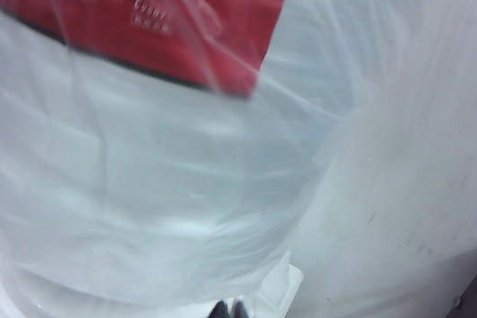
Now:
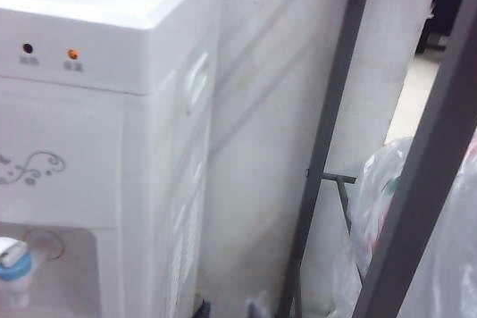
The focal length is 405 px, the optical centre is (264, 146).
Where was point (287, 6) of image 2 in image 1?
[358, 317]
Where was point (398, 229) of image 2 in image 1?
out of view
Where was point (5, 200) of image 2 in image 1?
out of view
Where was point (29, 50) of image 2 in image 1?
out of view
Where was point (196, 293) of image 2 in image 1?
out of view
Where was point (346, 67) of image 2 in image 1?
out of view
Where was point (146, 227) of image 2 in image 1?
out of view
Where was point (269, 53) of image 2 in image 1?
out of view
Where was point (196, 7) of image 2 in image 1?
out of view
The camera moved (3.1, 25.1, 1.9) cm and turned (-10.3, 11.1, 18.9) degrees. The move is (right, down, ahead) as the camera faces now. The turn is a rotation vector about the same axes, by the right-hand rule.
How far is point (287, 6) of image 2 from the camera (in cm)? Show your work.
Match in image 1: (358, 317)
Lens distortion: small
Corrected for the turn = (358, 317) rotated by (10.3, -11.1, -18.9) degrees = (311, 210)
Parallax in y = 210 - 6 = 204 px
Pixels from centre = 210 - 146 = 64 px
Depth = (focal length × move down - pixels from centre × move ahead) / parallax = (405 × 25.1 - 64 × 1.9) / 204 = (10165.5 - 121.6) / 204 = 10043.9 / 204 = 49.2 cm
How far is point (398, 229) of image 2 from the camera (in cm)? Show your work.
Match in image 1: out of view, so can't triangulate
Depth by eye ≈ 21.5 cm
